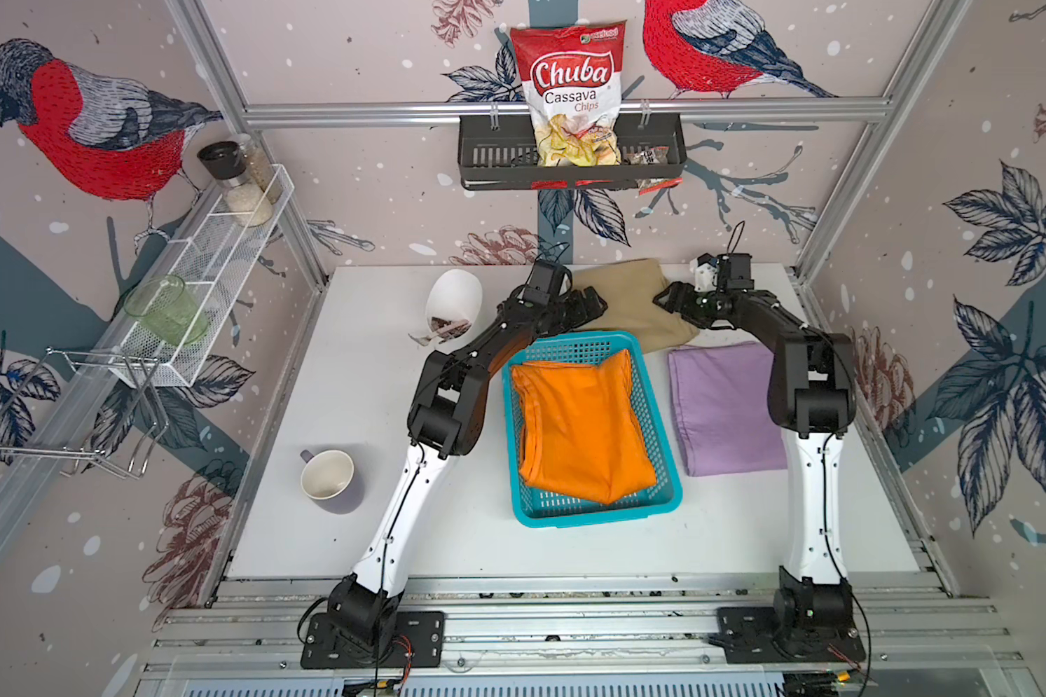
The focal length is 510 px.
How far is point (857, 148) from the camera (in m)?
1.02
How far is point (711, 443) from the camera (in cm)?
91.4
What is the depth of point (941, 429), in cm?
86.9
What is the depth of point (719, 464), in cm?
89.2
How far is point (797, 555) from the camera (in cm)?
66.8
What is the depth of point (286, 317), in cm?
117.8
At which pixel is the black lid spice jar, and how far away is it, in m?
(248, 206), 0.844 m
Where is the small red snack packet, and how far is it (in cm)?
(670, 182), 91.8 cm
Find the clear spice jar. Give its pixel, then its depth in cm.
(261, 168), 87.1 cm
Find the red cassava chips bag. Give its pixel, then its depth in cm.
(574, 113), 85.4 cm
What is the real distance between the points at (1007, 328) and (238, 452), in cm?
129.2
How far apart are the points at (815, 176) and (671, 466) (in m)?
0.74
